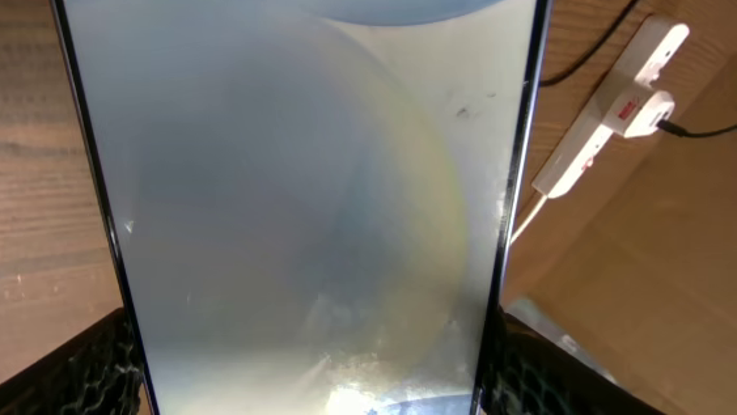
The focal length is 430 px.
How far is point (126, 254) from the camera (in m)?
0.076
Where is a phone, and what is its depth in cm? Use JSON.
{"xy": [305, 75], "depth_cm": 6.7}
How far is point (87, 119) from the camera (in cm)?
6.6
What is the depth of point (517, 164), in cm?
7.5
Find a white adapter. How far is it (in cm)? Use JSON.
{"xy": [625, 109], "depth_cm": 40.4}
